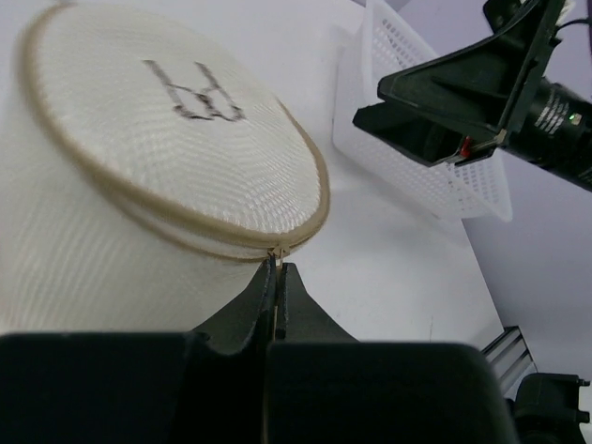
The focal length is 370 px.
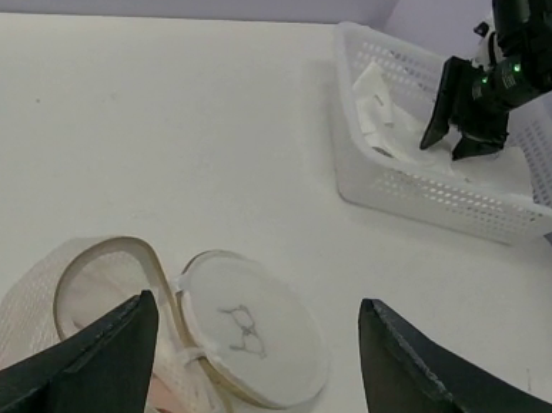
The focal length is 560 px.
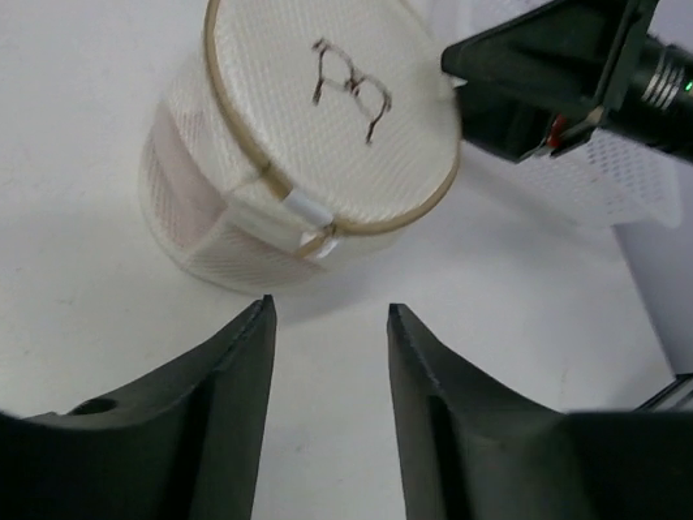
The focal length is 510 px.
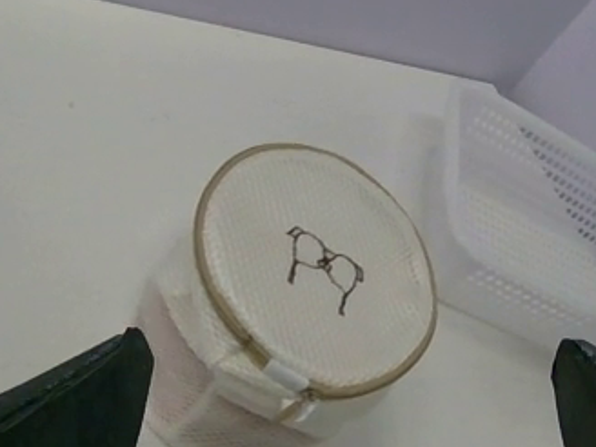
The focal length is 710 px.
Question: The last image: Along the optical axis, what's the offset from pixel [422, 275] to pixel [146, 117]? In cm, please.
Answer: 19.3

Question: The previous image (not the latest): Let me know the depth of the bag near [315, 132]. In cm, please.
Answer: 24.7

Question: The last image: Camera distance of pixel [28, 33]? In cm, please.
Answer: 65.0

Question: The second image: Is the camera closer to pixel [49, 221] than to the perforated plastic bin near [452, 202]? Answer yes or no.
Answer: Yes

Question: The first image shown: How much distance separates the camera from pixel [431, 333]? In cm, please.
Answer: 52.2

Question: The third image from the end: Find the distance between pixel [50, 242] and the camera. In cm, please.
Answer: 48.8

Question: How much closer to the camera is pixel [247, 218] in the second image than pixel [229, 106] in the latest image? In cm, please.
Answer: 11.9

